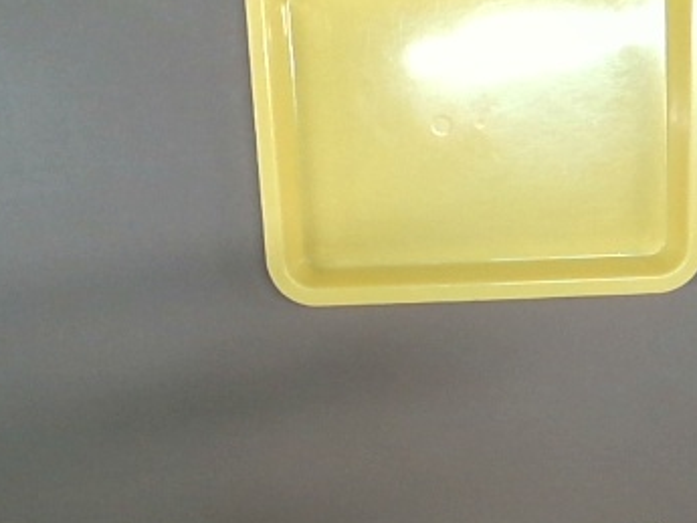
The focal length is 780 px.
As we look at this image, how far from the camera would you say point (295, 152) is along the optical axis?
0.611m

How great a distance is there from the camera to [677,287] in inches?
22.28

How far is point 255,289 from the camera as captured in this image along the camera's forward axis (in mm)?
638

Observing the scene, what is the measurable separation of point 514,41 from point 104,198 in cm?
34.2

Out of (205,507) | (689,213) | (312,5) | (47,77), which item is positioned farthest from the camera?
(205,507)

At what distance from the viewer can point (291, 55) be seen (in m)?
0.602

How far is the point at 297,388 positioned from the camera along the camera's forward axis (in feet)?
2.126

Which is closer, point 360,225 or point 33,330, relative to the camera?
point 360,225

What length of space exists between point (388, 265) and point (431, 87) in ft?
0.465

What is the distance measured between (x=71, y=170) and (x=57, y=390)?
18.3cm

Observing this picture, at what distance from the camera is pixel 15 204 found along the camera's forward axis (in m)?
0.654

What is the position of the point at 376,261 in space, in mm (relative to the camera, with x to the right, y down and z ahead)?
(24, 0, 622)

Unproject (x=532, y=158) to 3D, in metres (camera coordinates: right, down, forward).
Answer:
(0.142, -0.080, 0.591)

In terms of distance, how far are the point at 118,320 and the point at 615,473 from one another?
42.5 cm

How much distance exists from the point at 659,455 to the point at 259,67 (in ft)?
1.441

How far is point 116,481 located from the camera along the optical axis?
685 mm

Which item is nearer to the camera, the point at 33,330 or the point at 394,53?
the point at 394,53

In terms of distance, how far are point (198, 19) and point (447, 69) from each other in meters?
0.192

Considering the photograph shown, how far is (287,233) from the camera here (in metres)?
0.608

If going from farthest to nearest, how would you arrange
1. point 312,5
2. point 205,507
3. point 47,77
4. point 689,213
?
point 205,507 > point 47,77 > point 312,5 > point 689,213

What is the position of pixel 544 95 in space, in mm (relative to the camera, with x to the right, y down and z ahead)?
(149, -126, 582)

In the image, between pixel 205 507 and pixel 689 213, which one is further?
pixel 205 507

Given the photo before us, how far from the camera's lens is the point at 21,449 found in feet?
2.268
